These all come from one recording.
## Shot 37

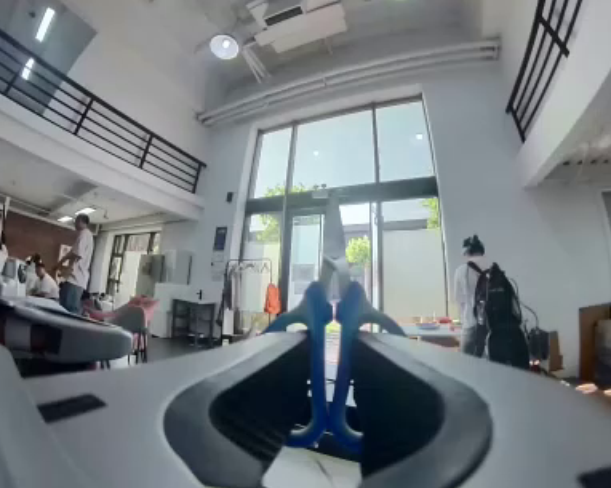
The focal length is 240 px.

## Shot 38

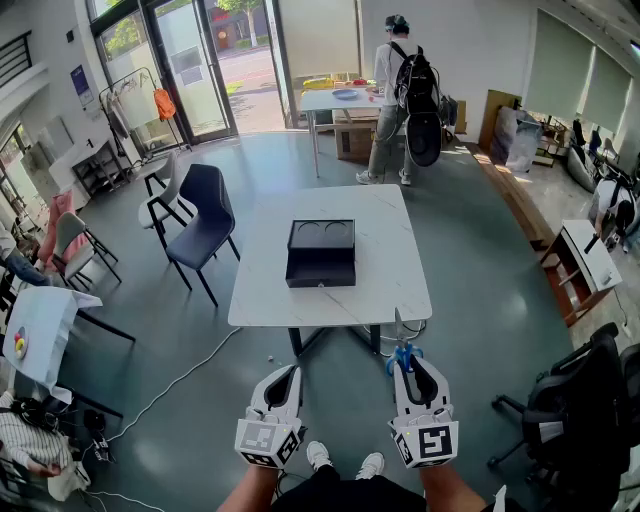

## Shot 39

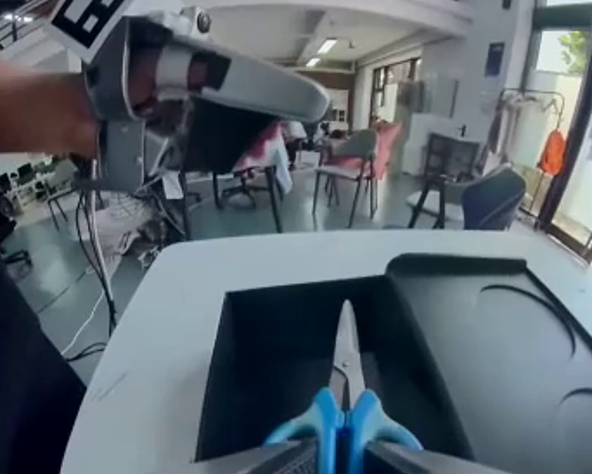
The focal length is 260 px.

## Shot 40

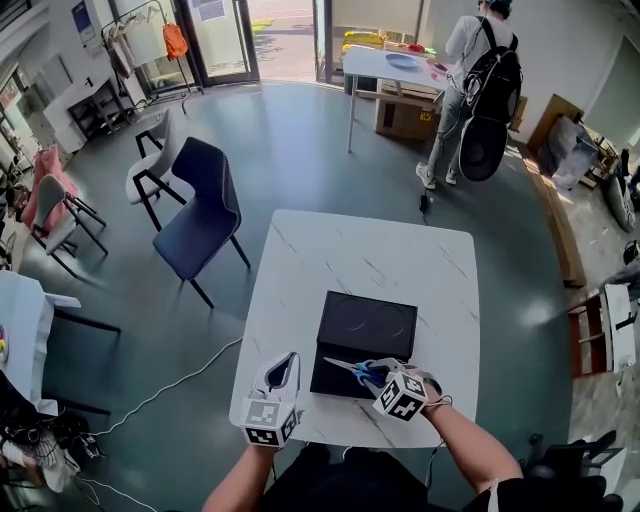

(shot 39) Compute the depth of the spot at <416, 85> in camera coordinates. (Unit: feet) around 14.0 ft
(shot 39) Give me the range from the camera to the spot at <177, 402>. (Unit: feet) around 0.6 ft
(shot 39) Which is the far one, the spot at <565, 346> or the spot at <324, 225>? the spot at <324, 225>
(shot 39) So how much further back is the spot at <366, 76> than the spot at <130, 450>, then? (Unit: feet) around 15.9 ft
